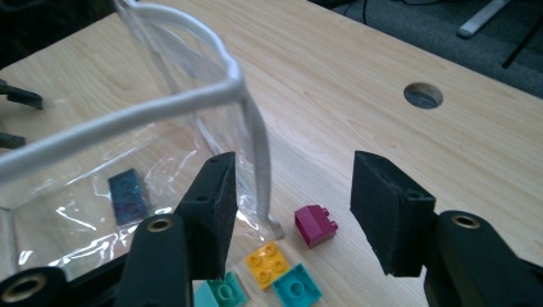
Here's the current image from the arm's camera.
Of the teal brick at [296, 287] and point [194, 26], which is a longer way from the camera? The teal brick at [296, 287]
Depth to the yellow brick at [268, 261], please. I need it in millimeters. About 250 mm
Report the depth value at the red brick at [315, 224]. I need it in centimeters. About 25.4 cm
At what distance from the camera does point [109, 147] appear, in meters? About 0.359 m
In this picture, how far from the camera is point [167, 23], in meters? About 0.151 m
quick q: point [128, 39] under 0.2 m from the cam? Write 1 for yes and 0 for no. 0
